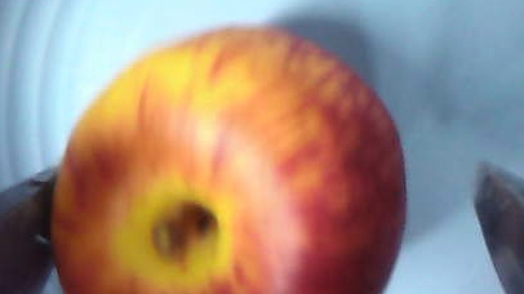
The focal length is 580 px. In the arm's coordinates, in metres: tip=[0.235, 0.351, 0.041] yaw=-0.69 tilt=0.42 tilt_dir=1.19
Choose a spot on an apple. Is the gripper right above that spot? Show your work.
Apple: pixel (229, 209)
Spot straight below the gripper: (276, 178)
Error right in the picture ~ -0.002 m
Error up in the picture ~ 0.001 m
Picture right, in the arm's axes = (cos(yaw), sin(yaw)) = (cos(-0.69), sin(-0.69)) = (0.771, -0.637)
Picture up, in the arm's axes = (-sin(yaw), cos(yaw)) = (0.637, 0.771)
Move = error right * picture right + error up * picture up = -0.002 * (0.771, -0.637) + 0.001 * (0.637, 0.771) = (-0.001, 0.002) m
Goal = tip + move = (0.235, 0.351) + (-0.001, 0.002) = (0.234, 0.353) m
Distance to move = sqrt((-0.001)**2 + 0.002**2) = 0.002 m
Lined up (within 0.02 m)? 0.002 < 0.02, so yes
